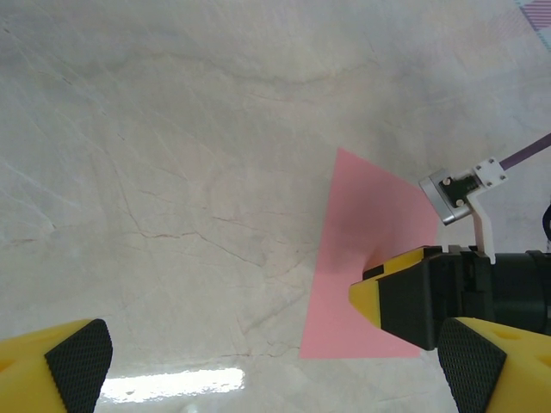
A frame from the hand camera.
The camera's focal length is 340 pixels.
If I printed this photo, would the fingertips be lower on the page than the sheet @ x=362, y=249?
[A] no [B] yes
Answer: B
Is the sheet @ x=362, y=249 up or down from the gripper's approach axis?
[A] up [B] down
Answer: B
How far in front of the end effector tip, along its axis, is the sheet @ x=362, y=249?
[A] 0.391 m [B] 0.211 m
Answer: B
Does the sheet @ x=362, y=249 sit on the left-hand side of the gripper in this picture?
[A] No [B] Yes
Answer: A
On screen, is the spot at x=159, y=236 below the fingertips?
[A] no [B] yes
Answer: A
